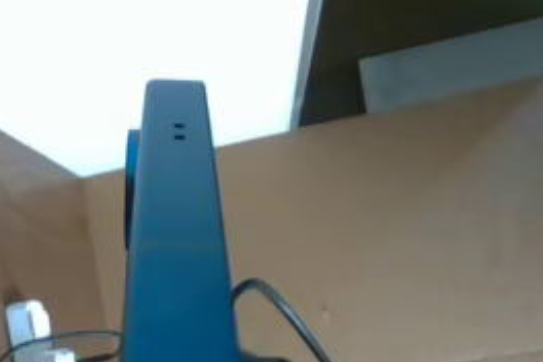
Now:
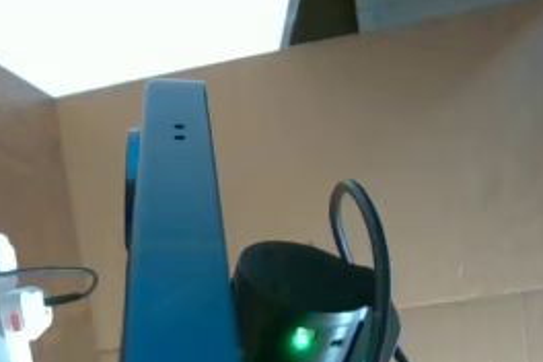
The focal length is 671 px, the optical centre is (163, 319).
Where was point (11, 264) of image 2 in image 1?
[46, 330]
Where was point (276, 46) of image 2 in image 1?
[285, 127]
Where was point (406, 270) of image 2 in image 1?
[411, 335]
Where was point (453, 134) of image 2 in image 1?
[453, 205]
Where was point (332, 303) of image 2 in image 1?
moved
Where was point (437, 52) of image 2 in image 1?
[433, 131]
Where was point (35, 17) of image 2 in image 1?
[68, 110]
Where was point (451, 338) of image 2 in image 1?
out of view
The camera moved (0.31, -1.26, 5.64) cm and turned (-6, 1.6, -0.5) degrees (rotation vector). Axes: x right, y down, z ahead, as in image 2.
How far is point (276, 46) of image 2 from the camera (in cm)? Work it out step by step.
Match in image 1: (285, 127)
Lens distortion: small
Corrected for the turn = (285, 127) rotated by (6, -1.6, 0.5) degrees = (272, 51)
Parallax in y = 51 - 46 = 5 px, too small to triangulate
Estimated depth ~ 98.3 cm
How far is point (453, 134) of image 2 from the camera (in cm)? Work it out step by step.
Match in image 1: (453, 205)
Lens distortion: small
Corrected for the turn = (453, 205) rotated by (6, -1.6, 0.5) degrees = (439, 135)
Parallax in x = 439 - 453 = -14 px
Pixels from centre = 439 - 163 = 276 px
Depth = (focal length * move right - pixels from centre * move ahead) / parallax = (671 * 0.31 - 276 * 5.64) / (-14) = (208.01 - 1556.64) / (-14) = -1348.63 / (-14) = 96.3 cm
